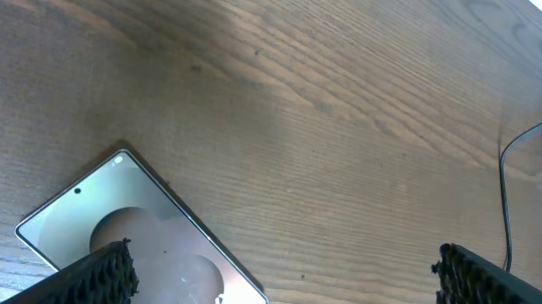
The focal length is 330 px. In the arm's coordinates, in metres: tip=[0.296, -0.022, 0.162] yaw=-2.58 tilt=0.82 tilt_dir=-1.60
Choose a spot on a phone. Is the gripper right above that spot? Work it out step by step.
Phone: at (118, 205)
Spot straight below the gripper: (174, 232)
Offset right in the image ≈ -0.038 m
Offset up in the image ≈ 0.018 m
Image right, in the arm's axes = (cos(yaw), sin(yaw)) = (cos(-2.58), sin(-2.58)) = (-0.846, -0.533)
Image up, in the arm's axes = (-sin(yaw), cos(yaw)) = (0.533, -0.846)
Move = offset right · image right + offset up · image up = -0.038 · (-0.846, -0.533) + 0.018 · (0.533, -0.846) = (0.042, 0.005) m
Goal = tip + move = (0.296, -0.022) + (0.042, 0.005) = (0.338, -0.017) m
Length of the move = √(0.042² + 0.005²) = 0.042 m
Lined up (within 0.02 m)? 0.042 ≥ 0.02, so no
